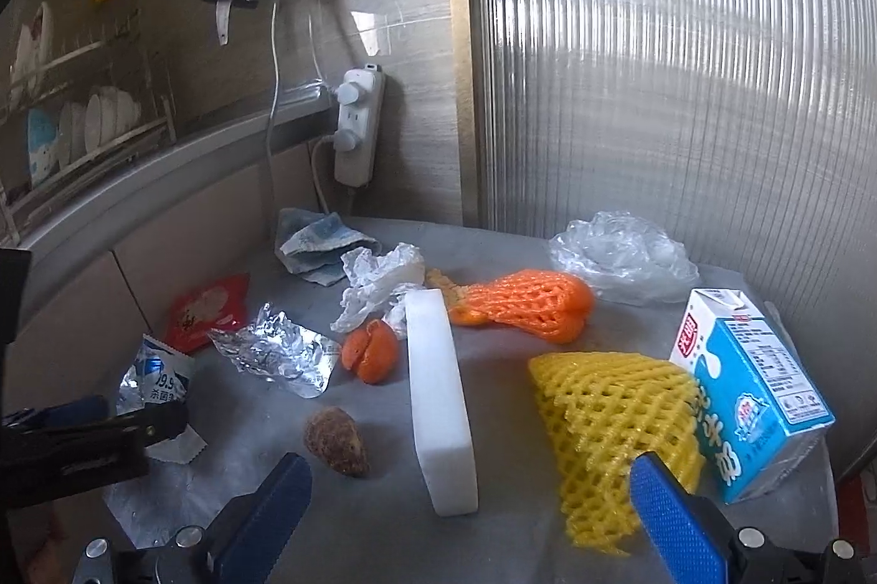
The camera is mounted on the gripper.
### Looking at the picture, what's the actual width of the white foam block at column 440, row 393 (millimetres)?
20 millimetres

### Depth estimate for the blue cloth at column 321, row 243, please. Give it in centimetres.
33.4 centimetres

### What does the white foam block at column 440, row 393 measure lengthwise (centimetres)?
11.2 centimetres

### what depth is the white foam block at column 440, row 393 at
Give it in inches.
5.6 inches

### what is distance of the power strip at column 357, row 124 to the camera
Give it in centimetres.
41.9 centimetres

